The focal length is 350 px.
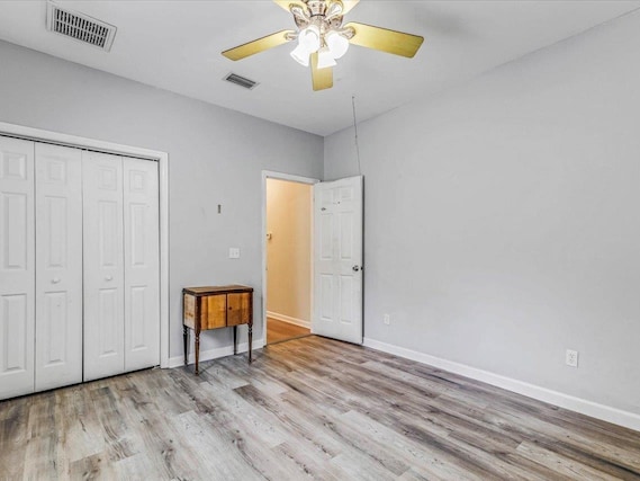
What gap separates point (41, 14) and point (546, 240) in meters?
3.99

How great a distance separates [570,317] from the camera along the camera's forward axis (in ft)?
8.60

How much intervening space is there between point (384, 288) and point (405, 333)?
1.81 feet

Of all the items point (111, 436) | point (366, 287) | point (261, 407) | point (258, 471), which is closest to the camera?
point (258, 471)

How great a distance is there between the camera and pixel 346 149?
179 inches

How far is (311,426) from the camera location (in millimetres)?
2372

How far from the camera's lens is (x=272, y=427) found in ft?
7.73

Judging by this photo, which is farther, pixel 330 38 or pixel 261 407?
pixel 261 407

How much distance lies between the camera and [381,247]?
409 centimetres

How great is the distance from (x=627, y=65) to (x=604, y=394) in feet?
7.48

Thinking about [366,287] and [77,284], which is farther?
[366,287]

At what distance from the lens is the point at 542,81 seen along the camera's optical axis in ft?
9.10

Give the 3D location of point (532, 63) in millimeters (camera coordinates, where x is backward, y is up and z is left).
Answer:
(-2826, 1431, -1723)

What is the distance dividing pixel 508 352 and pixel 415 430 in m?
1.22

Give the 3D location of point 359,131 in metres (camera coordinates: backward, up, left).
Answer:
(-4.37, 1.36, -0.49)

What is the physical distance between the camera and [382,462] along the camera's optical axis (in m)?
1.98

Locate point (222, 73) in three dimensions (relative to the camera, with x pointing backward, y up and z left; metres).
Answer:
(-3.17, 1.50, 0.88)

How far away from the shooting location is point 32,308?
9.33 ft

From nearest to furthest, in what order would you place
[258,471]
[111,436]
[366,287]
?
1. [258,471]
2. [111,436]
3. [366,287]

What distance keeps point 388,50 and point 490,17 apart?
85cm

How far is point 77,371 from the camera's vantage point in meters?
3.05

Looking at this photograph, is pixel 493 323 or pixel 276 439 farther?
pixel 493 323

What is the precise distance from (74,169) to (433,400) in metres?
3.55
